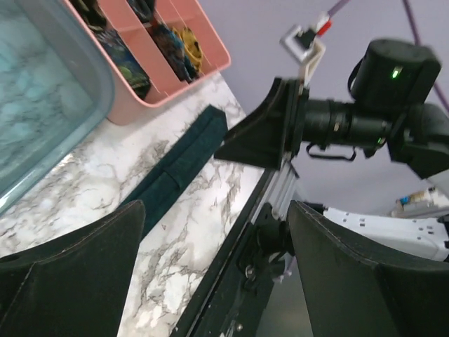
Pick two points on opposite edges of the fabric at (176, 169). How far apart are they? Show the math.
Actual span: about 6.3 cm
Edge pixels: (163, 157), (190, 181)
Span in pixels = sqrt((190 - 163)^2 + (181 - 157)^2) = 36 px
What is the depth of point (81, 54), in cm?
33.5
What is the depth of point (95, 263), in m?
0.10
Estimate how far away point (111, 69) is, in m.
0.34
